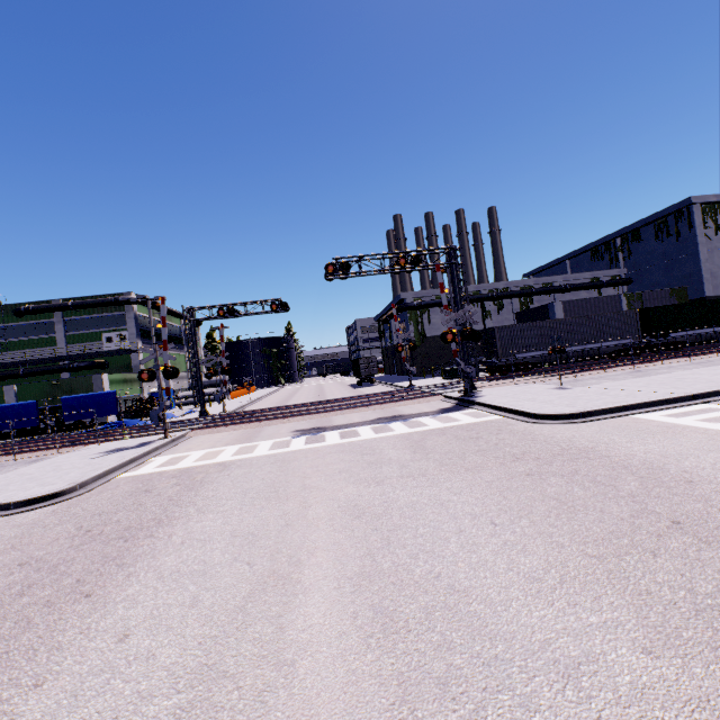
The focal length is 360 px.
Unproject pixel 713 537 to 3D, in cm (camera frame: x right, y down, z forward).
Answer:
(463, 232, 471)

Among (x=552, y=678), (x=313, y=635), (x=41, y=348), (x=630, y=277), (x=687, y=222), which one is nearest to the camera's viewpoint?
(x=552, y=678)

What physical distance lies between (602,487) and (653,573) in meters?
2.70

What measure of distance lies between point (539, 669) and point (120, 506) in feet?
32.6

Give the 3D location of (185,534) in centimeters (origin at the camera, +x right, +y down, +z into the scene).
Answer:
(-339, 339, 698)

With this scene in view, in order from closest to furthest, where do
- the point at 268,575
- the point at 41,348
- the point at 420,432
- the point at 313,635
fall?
1. the point at 313,635
2. the point at 268,575
3. the point at 420,432
4. the point at 41,348

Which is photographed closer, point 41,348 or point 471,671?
point 471,671

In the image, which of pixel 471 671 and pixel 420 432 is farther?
pixel 420 432

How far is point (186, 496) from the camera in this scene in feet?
30.8

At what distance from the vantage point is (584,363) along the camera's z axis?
29094 millimetres

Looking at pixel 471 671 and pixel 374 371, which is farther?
pixel 374 371

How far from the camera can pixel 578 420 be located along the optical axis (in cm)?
1187

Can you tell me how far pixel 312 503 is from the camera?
776cm

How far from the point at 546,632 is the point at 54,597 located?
665cm

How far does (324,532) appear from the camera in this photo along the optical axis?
6301 millimetres

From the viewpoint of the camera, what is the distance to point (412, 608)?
13.5 ft

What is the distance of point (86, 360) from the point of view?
43.4m

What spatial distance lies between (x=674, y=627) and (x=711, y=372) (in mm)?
19268

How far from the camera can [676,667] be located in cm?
299

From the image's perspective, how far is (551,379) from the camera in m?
23.0

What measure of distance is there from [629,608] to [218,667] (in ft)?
13.9

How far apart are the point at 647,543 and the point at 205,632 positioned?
5.66m

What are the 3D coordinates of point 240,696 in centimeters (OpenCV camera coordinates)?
(-108, 305, 326)
